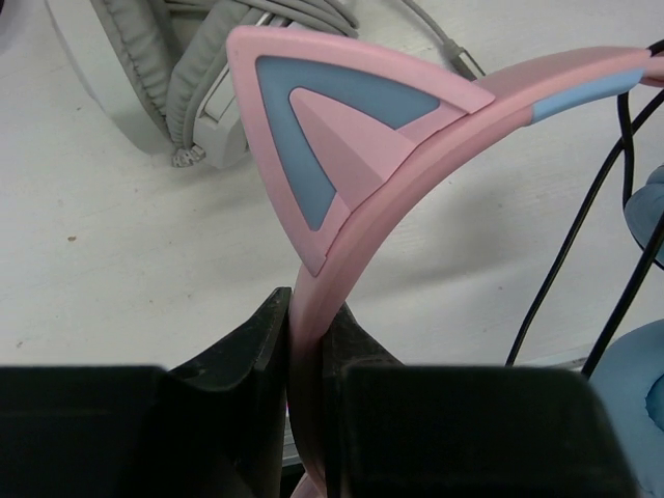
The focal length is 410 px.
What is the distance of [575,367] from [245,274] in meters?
0.284

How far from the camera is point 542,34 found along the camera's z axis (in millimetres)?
266

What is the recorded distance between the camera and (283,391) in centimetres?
11.1

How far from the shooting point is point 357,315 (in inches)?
13.11

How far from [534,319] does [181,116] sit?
0.973 ft

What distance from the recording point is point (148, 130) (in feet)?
0.739

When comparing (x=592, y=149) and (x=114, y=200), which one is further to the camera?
(x=114, y=200)

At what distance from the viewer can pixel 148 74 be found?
203mm

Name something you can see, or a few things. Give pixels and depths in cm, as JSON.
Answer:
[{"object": "headband", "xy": [342, 156], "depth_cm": 8.5}]

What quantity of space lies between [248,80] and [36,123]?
30.6 centimetres

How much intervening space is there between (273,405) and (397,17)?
10.44 inches

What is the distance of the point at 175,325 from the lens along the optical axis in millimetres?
345

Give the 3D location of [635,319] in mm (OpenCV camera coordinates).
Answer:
(248, 53, 321)

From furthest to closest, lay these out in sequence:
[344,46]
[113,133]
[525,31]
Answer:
[113,133] → [525,31] → [344,46]

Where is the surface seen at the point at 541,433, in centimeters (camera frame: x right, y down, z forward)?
(1.7, 1.4, 3.1)

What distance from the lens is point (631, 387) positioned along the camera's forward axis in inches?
6.05

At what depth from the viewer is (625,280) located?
0.312m

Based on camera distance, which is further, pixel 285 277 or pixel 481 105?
pixel 285 277
